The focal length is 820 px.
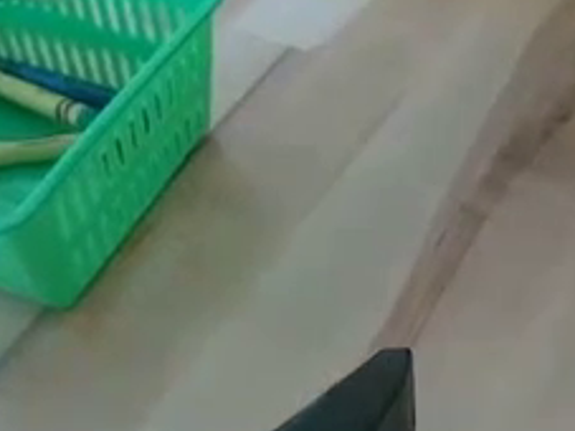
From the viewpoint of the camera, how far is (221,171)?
0.995 feet

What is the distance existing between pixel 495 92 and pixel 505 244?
7.6cm

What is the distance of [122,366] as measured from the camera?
25.6 centimetres

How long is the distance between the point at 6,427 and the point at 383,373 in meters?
0.18

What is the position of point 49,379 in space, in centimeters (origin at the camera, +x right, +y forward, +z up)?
(-6.7, 25.7, -4.8)

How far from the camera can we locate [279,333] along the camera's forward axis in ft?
0.84

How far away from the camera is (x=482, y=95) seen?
312 millimetres

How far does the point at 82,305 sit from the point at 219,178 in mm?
63

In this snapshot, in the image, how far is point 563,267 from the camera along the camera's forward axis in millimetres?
253

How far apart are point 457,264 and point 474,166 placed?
4.5 cm

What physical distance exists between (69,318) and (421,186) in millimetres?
121

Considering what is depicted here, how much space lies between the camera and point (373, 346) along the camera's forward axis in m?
0.25

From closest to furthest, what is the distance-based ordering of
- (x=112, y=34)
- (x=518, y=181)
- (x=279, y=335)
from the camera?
(x=279, y=335) < (x=518, y=181) < (x=112, y=34)

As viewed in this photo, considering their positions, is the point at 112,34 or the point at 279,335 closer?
the point at 279,335

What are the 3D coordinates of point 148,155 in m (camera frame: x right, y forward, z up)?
(-0.042, 0.277, 0.019)

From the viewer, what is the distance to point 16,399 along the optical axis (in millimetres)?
254

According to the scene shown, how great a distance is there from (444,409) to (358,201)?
0.278 ft

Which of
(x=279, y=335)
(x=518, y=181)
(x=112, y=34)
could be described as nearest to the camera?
(x=279, y=335)

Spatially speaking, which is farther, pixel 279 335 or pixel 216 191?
pixel 216 191

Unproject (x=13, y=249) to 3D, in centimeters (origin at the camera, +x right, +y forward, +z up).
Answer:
(-7.0, 23.6, -0.9)

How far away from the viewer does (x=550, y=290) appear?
0.25 meters

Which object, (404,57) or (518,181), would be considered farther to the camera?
(404,57)

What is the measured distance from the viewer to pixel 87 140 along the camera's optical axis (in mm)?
237
